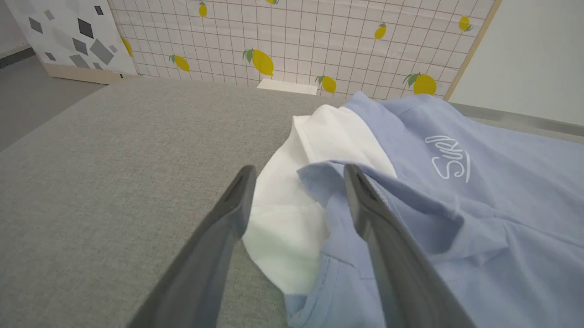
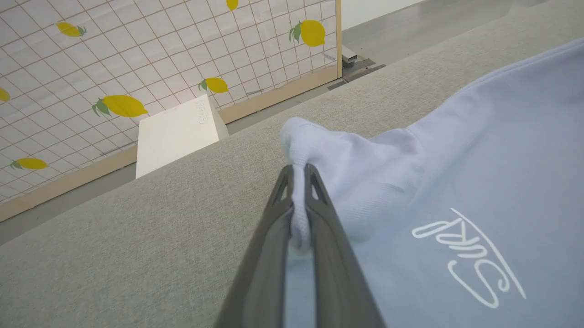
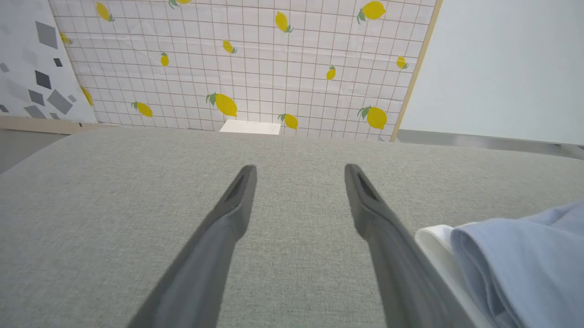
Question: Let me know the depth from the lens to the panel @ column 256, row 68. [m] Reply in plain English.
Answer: Looks like 0.787 meters.

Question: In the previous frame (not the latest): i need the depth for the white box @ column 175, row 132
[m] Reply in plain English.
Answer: Around 0.614 meters.

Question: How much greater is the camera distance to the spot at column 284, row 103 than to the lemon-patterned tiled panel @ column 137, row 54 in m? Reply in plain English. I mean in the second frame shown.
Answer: 0.284 meters, approximately.

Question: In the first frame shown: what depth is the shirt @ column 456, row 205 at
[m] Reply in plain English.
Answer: That's 0.155 meters.

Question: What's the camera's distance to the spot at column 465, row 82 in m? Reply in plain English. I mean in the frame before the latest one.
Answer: About 0.234 meters from the camera.

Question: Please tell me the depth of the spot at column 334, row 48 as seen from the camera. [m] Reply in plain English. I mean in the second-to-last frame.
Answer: The camera is 0.755 meters from the spot at column 334, row 48.

